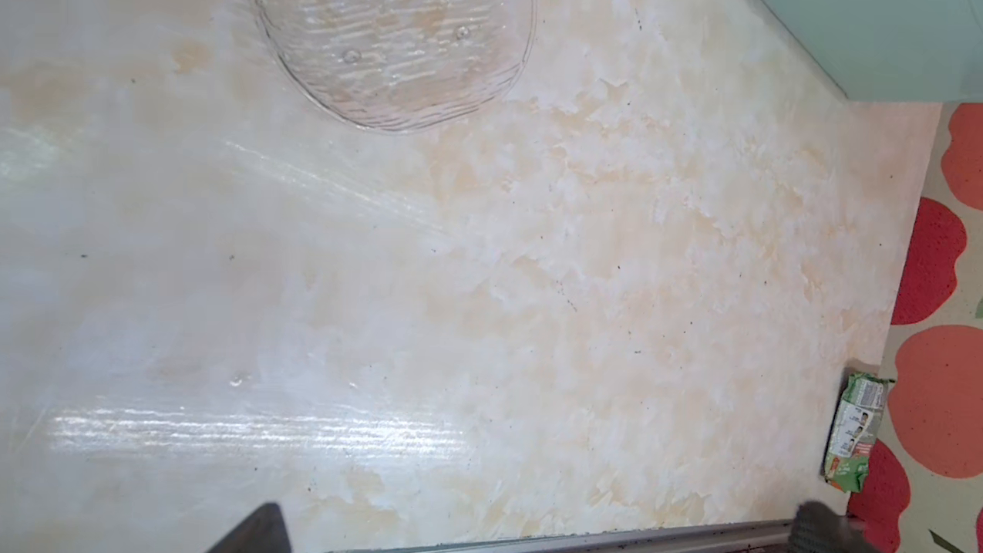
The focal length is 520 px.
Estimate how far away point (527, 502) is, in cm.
35.6
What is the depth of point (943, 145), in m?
0.78
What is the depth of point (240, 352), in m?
0.24
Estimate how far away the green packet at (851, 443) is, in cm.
62.1
